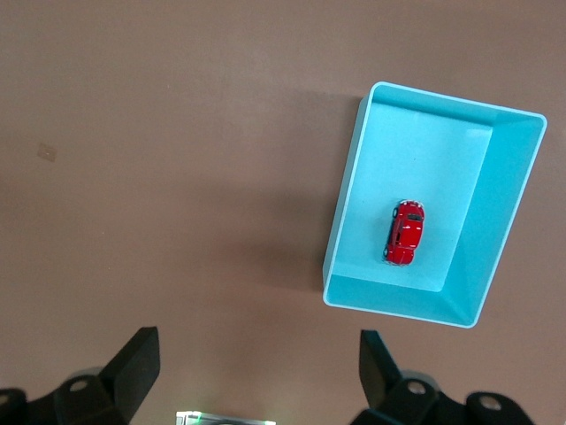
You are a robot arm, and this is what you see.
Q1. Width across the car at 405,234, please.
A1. Just about 47 mm.

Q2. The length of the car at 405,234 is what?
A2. 107 mm end to end.

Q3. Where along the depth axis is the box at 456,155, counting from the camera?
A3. About 562 mm.

